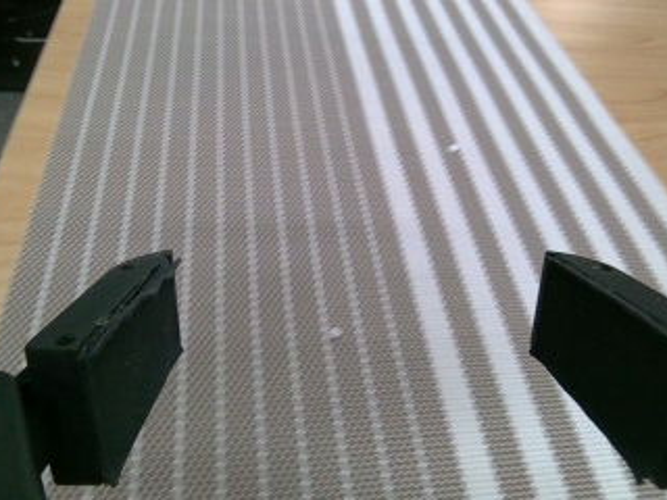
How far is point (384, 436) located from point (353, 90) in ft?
0.596

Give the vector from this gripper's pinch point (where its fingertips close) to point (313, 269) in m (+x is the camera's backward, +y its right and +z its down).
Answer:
(-0.068, -0.013, 0.000)

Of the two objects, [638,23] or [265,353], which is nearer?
[265,353]

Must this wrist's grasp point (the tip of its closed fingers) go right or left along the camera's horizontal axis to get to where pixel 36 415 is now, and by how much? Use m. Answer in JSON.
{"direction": "left", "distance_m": 0.048}

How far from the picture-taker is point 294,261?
0.599 ft

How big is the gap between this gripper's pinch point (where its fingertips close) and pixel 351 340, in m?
0.058

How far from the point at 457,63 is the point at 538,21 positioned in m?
0.096

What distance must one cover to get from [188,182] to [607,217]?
198mm

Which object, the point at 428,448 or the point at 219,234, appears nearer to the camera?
the point at 428,448

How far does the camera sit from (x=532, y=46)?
1.002 ft

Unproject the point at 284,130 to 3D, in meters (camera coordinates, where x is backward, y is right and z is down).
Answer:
(-0.226, -0.025, -0.060)

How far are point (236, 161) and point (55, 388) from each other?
0.524 feet

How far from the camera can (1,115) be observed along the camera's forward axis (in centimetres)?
115.6

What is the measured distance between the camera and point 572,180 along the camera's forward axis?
23.4cm

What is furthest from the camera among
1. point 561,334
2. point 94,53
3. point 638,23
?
point 638,23

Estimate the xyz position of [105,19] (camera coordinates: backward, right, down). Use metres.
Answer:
(-0.259, -0.134, -0.135)

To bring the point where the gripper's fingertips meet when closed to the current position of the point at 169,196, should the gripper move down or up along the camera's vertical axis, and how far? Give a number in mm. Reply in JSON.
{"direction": "up", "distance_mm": 30}

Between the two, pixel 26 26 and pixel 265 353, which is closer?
pixel 265 353

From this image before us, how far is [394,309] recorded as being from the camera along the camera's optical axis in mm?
176

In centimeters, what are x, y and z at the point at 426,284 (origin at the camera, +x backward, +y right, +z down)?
(-18.5, 3.7, 1.4)

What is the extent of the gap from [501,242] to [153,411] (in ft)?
0.510

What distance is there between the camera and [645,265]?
0.208 m

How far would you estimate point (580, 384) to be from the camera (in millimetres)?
85

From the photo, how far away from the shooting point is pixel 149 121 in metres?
0.216

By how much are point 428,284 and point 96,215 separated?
138 mm

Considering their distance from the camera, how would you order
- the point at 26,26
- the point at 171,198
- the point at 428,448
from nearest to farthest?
the point at 428,448
the point at 171,198
the point at 26,26

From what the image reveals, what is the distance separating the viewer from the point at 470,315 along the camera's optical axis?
7.06 inches
